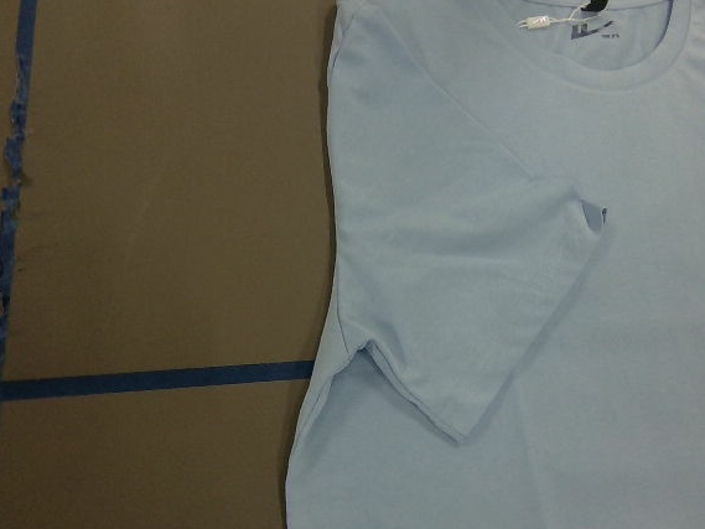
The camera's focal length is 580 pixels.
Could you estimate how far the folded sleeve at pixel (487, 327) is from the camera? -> 34.8 centimeters
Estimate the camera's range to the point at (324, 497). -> 30.2 centimeters
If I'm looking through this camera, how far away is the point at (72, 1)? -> 37.4 centimeters
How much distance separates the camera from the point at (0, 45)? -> 35.6 centimeters
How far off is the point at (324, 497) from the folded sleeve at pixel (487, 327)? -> 13.6 centimeters
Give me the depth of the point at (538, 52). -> 42.6 centimeters
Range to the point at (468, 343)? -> 34.2 centimeters
